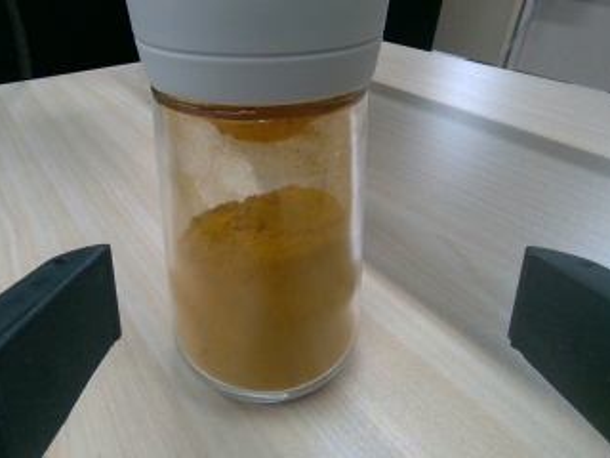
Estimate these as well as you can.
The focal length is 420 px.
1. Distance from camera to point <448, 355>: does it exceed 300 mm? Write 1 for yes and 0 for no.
0
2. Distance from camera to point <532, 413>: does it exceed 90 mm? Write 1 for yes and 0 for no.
1
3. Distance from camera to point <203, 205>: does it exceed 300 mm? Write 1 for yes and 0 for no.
0
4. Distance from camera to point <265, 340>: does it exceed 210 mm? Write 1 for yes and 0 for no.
0
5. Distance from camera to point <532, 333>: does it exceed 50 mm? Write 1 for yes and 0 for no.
1
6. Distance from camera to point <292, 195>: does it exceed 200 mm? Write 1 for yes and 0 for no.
0
